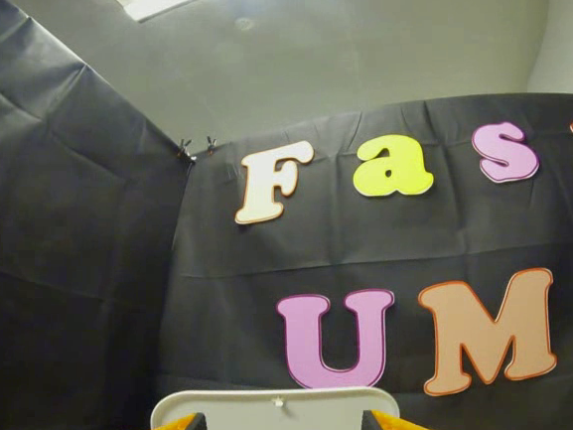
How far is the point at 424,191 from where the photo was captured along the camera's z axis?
2.457 feet

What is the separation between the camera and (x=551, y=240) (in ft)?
1.78

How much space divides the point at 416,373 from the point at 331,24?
1.60 m

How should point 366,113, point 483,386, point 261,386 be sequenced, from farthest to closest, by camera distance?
point 366,113 → point 261,386 → point 483,386

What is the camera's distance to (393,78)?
4.845ft

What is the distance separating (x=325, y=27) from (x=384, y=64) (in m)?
0.37

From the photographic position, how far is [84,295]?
0.59 m

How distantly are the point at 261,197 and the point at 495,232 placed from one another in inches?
25.34

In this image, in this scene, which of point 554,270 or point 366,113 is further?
point 366,113

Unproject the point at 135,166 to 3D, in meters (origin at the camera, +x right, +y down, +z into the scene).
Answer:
(-0.428, -0.171, 0.821)

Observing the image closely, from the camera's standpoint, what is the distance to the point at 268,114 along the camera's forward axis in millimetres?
1719

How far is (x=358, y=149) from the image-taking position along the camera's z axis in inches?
34.67

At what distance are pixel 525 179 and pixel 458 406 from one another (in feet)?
2.12

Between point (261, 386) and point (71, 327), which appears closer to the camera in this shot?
point (71, 327)

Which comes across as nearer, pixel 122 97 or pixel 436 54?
pixel 122 97

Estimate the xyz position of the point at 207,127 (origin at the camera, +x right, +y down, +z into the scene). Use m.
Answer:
(-0.468, -0.605, 1.783)

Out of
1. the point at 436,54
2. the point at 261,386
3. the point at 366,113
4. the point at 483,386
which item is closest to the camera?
the point at 483,386

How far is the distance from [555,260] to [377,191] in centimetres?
50.0

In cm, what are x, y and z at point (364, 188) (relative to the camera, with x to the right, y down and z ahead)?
(20.8, -8.5, 82.1)

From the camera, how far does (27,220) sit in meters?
0.47

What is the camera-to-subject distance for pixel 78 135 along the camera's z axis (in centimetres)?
61.7

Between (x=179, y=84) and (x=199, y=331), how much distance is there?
1450mm

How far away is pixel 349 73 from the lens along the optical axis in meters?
1.48
